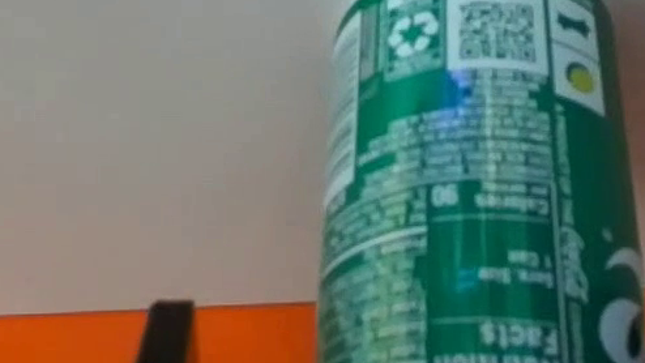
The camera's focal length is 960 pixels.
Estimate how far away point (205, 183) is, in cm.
26.7
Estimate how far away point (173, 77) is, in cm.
22.7
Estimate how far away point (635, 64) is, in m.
0.211
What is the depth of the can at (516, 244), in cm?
16.6
